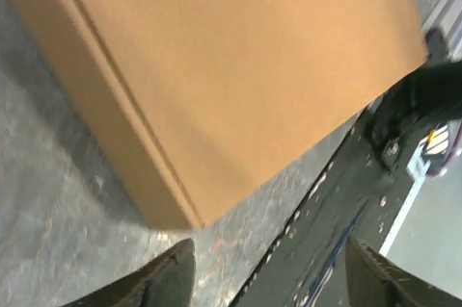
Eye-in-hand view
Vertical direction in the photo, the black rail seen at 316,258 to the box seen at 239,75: up.
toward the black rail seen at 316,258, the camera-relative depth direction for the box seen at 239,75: farther
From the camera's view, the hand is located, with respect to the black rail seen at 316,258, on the left.
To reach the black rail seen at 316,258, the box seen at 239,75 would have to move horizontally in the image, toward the right.
